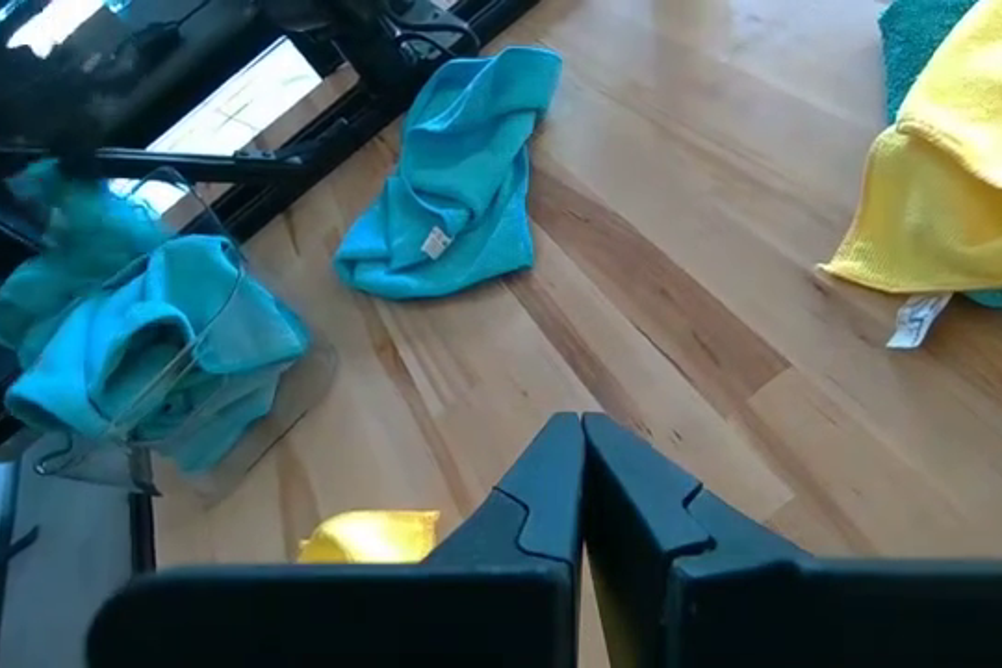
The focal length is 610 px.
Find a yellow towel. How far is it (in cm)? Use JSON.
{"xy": [986, 197], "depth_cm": 25.3}
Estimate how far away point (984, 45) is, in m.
0.30
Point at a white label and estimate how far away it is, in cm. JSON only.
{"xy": [923, 307], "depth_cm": 27.7}
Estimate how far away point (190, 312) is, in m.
0.39
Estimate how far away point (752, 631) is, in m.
0.04
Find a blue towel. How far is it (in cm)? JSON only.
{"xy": [440, 238], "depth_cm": 44.0}
